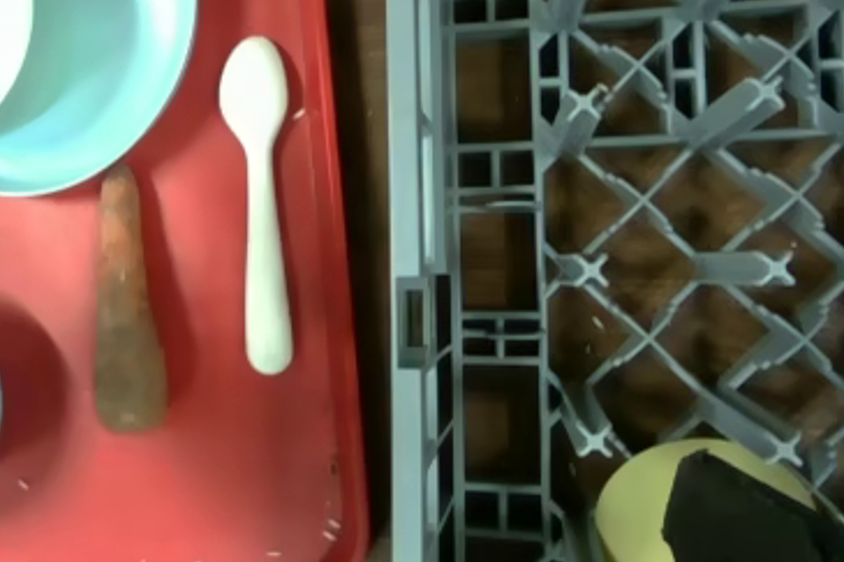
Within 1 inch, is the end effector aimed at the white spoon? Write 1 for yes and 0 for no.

0

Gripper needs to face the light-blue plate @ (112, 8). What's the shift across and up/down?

The gripper is lined up with the light-blue plate once it moves 4.1 inches to the left and 0.3 inches up.

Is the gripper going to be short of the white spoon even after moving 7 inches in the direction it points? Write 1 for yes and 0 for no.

1

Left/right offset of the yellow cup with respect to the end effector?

Laterally, the yellow cup lies away from the gripper tips by 4.4 inches to the right.

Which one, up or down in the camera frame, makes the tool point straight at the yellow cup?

In the wrist camera frame, the gripper points at the yellow cup by going down.

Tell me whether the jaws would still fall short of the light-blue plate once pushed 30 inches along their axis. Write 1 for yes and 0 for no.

0

